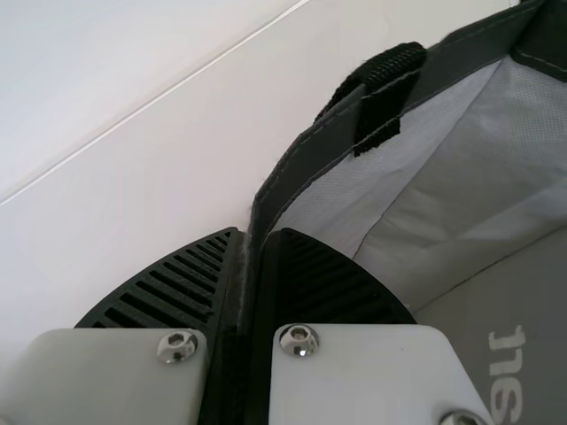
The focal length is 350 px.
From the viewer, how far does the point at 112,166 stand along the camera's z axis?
0.37 meters

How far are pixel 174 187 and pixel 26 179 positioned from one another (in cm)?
15.3

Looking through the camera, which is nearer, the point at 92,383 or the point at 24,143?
the point at 92,383

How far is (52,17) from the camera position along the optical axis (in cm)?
28.6

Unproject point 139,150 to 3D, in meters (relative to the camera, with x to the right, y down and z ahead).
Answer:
(-0.154, -0.061, 0.367)

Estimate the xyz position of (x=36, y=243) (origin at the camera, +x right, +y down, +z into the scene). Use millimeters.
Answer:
(-298, 44, 412)

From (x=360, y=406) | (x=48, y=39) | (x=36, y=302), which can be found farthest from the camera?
(x=36, y=302)

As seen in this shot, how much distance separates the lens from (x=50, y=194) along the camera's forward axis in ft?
1.25

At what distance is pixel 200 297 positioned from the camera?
9.1 cm

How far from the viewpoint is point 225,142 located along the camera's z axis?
0.39 meters

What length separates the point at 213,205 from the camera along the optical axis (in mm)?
436

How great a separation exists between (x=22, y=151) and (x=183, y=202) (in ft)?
0.56

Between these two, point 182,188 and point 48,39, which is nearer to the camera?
point 48,39

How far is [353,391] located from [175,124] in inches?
13.53

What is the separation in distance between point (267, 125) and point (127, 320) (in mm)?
325

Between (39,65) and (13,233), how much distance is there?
205mm

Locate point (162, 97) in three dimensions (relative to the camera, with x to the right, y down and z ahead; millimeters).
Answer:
(-120, -109, 342)

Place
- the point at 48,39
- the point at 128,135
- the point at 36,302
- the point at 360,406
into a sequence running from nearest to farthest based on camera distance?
the point at 360,406, the point at 48,39, the point at 128,135, the point at 36,302

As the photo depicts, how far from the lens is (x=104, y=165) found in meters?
0.37

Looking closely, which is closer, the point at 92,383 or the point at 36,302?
the point at 92,383

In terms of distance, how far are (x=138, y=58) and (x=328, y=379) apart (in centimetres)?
34.2

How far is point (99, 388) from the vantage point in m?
0.06

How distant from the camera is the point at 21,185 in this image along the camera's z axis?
0.37 metres
